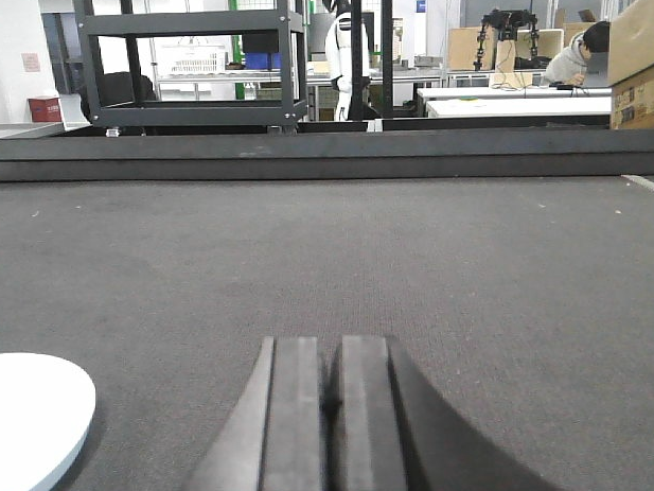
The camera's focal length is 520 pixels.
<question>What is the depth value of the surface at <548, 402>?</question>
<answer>That's 14.0 in.</answer>
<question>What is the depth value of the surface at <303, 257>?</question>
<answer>That's 24.3 in.</answer>
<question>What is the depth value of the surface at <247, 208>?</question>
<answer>That's 32.2 in.</answer>
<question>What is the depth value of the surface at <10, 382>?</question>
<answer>That's 15.0 in.</answer>
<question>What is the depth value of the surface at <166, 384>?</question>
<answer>That's 15.2 in.</answer>
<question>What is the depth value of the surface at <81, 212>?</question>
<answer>That's 32.5 in.</answer>
